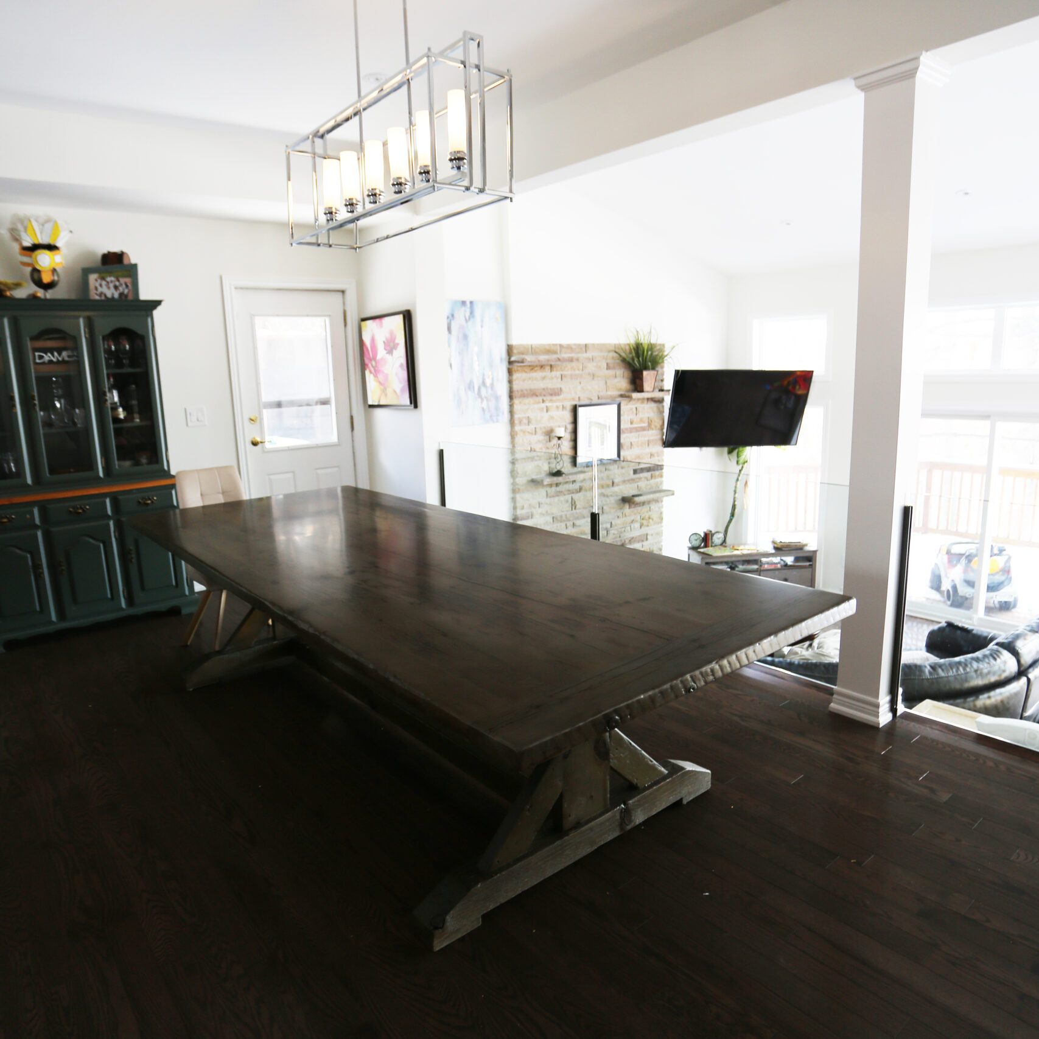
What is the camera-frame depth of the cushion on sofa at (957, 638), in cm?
398.0
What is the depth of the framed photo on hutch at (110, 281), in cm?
407.4
